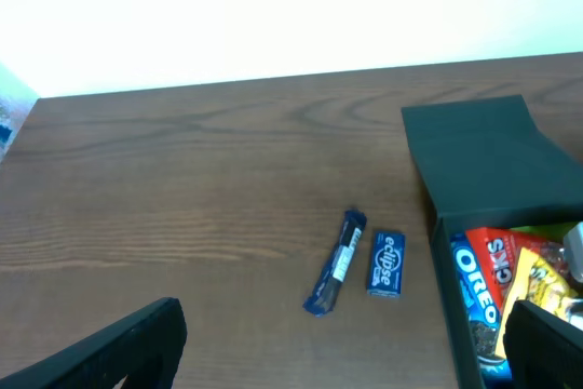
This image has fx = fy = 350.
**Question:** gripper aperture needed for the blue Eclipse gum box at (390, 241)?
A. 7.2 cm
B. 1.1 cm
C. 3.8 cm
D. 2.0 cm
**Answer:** C

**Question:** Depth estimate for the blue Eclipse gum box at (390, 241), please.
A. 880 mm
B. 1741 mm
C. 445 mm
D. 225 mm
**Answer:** C

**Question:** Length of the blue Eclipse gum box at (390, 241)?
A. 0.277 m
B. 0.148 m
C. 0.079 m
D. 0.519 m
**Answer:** C

